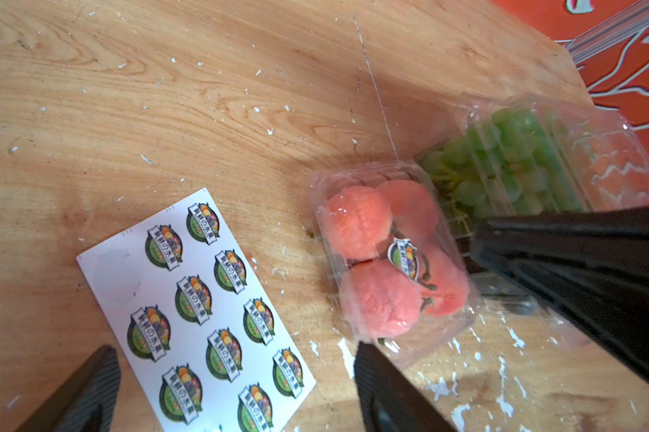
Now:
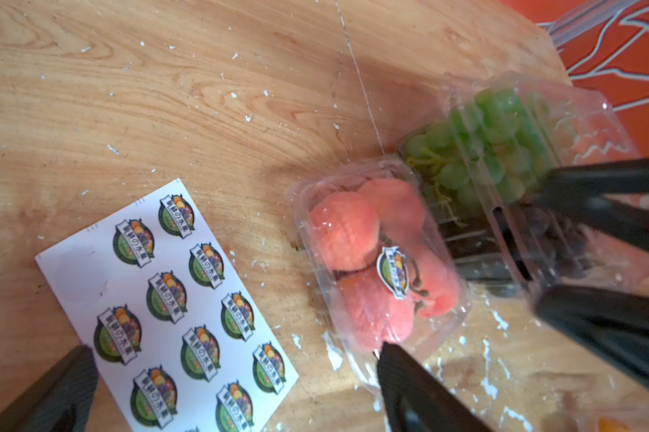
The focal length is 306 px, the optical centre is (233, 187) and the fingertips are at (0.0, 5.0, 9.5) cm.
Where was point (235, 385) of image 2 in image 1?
[256, 387]
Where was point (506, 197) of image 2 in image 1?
[523, 214]
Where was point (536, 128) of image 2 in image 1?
[554, 148]
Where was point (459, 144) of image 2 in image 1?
[476, 162]
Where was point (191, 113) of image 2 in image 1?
[217, 126]
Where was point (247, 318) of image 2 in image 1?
[268, 324]
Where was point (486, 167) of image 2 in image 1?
[502, 185]
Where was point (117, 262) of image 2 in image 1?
[148, 265]
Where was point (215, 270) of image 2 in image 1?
[238, 276]
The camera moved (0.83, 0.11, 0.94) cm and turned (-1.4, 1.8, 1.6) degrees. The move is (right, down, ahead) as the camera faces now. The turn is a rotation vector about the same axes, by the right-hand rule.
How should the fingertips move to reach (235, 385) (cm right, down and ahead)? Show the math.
Same point in image 1: (256, 387)
Lens distortion: small
With the camera's turn undone = (256, 387) rotated by (1.4, -1.8, -1.6) degrees = (251, 376)
Shift in x = 251 - 235 = 16 px
Pixels from centre = 251 - 233 = 18 px
Depth = (focal length · move right - pixels from centre · move ahead) / shift = (306 · 0.83 - 18 · 0.94) / 16 = (253.98 - 16.92) / 16 = 237.06 / 16 = 14.8 cm
Right of the camera ≈ 0.1 cm
Down from the camera ≈ 9.0 cm
Offset = (right, down, depth) - fingertips = (0.1, 9.0, 14.8) - (0.0, 5.0, 9.5) = (0.1, 4.0, 5.3) cm
Is that point where the fingertips would close? no
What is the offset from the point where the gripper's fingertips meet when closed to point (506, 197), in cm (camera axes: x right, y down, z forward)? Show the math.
Same point in image 1: (523, 214)
Lens distortion: small
With the camera's turn undone = (523, 214) rotated by (1.4, -1.8, -1.6) degrees = (505, 198)
Shift in x = 505 - 506 = -1 px, too small to triangulate
Depth by eye ≈ 20.3 cm
Right of the camera = (x - centre x) · depth / focal length = (506 - 233) · 20.3 / 306 = 18.1 cm
Down from the camera = (y - centre y) · depth / focal length = (197 - 187) · 20.3 / 306 = 0.7 cm
Offset = (right, down, depth) - fingertips = (18.1, 0.7, 20.3) - (0.0, 5.0, 9.5) = (18.1, -4.3, 10.8) cm
Is that point where the fingertips would close? no
